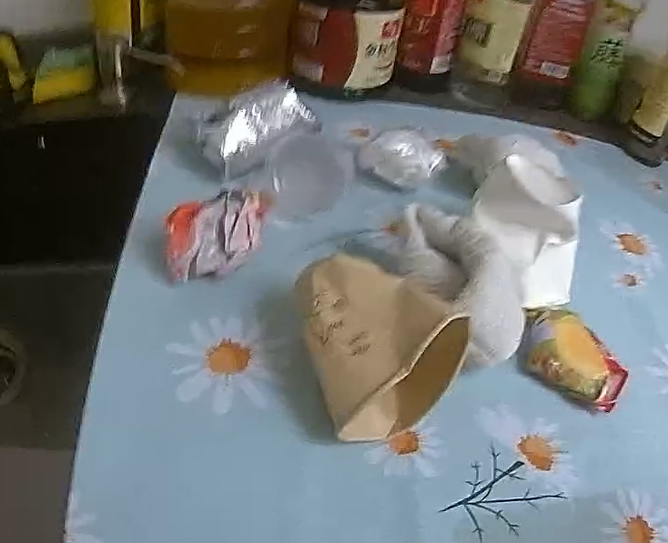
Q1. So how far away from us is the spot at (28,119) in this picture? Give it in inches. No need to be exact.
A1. Approx. 19 inches

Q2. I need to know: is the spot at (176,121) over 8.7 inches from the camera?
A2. Yes

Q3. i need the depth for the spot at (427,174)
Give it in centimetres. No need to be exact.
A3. Approx. 41 centimetres

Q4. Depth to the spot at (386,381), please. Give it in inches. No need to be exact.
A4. Approx. 10 inches

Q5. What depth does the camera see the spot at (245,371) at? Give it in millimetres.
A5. Approx. 296 millimetres

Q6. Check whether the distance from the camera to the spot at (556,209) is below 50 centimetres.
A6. Yes

